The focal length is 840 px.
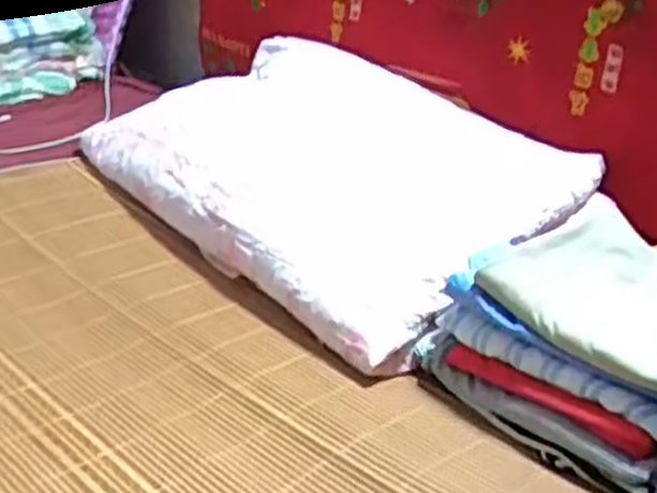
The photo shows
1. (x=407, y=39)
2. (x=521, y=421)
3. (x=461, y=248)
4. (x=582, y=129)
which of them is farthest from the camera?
(x=407, y=39)

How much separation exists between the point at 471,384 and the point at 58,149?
829mm

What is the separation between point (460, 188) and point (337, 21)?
17.65 inches

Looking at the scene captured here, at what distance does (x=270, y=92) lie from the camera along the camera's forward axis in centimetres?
123.2

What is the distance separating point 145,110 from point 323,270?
50.5 centimetres

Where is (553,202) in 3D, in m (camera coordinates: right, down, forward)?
(0.269, -0.053, 1.007)

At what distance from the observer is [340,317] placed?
0.876 m

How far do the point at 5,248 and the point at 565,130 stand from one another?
0.744 meters

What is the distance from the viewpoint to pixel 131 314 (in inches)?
36.91

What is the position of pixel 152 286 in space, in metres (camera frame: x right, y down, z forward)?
(-0.211, 0.048, 1.018)

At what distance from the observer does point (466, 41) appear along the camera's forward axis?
1.214 meters

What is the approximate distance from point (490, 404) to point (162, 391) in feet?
1.031

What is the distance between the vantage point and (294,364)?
87.8 centimetres

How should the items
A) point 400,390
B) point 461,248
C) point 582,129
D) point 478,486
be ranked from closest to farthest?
point 478,486
point 400,390
point 461,248
point 582,129

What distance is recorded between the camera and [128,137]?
1.247 metres

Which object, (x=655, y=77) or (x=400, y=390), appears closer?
(x=400, y=390)

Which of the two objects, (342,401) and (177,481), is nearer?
(177,481)

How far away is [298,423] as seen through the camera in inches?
30.64

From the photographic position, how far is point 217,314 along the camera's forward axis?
96.8 centimetres

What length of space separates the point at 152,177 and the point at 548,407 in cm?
62.7

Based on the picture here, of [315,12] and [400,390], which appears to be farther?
[315,12]

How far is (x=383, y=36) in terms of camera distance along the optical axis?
4.321 ft

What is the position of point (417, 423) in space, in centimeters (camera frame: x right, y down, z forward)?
(8.3, 16.5, 78.5)
